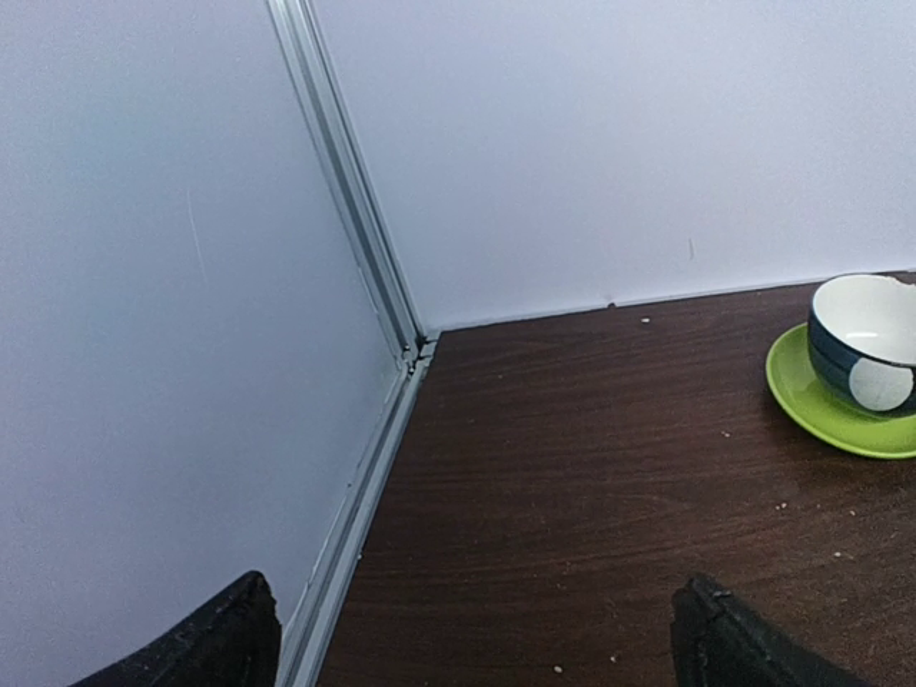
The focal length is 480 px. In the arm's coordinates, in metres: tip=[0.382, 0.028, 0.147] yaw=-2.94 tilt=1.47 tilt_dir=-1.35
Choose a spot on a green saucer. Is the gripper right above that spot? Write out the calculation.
Green saucer: at (856, 432)
Where the gripper would land: below the image
Gap right in the image ≈ 0.220 m
Gap up in the image ≈ 0.129 m
Image right, in the arm's axes = (cos(yaw), sin(yaw)) = (cos(-2.94), sin(-2.94)) = (-0.980, -0.200)
Image up, in the arm's axes = (-sin(yaw), cos(yaw)) = (0.200, -0.980)
Move = gap right × image right + gap up × image up = 0.220 × (-0.980, -0.200) + 0.129 × (0.200, -0.980) = (-0.190, -0.170) m
Target = tip + move = (0.382, 0.028) + (-0.190, -0.170) = (0.192, -0.142) m
Length of the move = √((-0.190)² + (-0.170)²) = 0.255 m
Lined up (within 0.02 m)? 0.255 ≥ 0.02, so no
